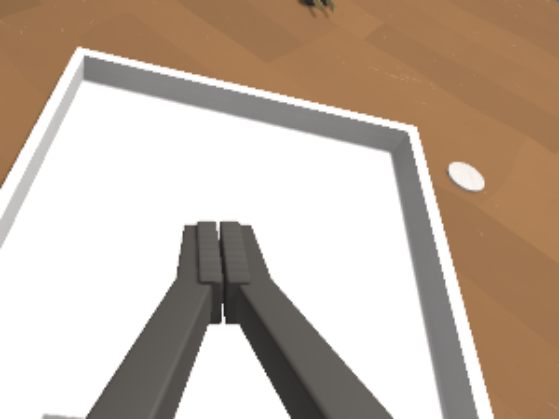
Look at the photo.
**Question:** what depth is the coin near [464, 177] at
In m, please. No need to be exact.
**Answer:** ~0.35 m

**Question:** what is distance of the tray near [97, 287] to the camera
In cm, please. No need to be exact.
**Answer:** ~22 cm

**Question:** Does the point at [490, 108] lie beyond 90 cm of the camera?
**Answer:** no

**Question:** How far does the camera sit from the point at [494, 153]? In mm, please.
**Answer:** ~382 mm

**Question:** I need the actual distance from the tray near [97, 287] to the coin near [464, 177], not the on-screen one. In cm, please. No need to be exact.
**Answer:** ~25 cm

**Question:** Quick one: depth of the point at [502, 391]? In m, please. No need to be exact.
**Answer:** ~0.27 m

